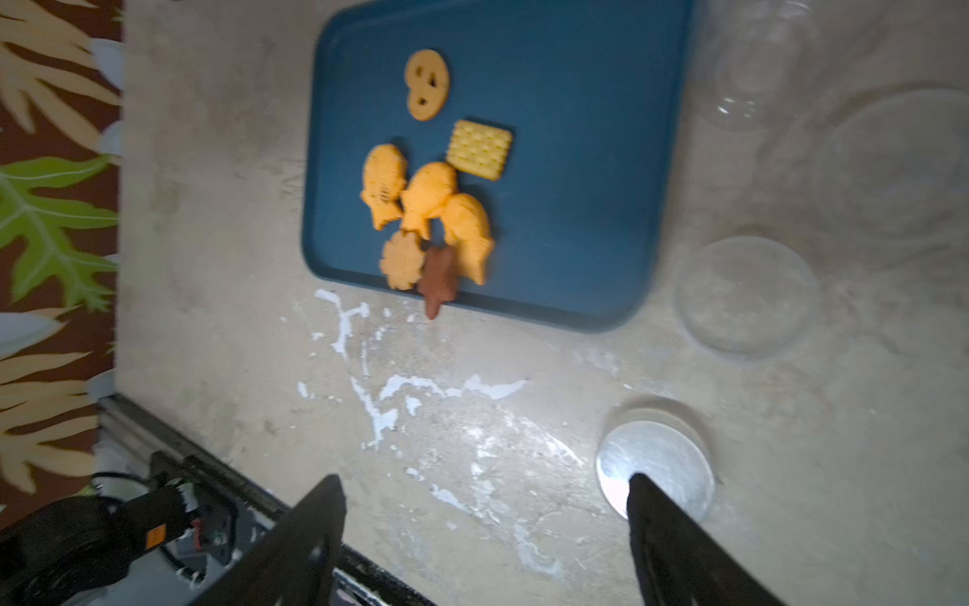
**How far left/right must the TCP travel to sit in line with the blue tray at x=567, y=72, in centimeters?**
Something like 5.3 centimeters right.

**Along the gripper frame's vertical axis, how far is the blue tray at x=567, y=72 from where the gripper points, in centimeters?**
Move 11.4 centimeters up.

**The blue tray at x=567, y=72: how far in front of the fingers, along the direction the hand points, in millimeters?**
202 millimeters or so.

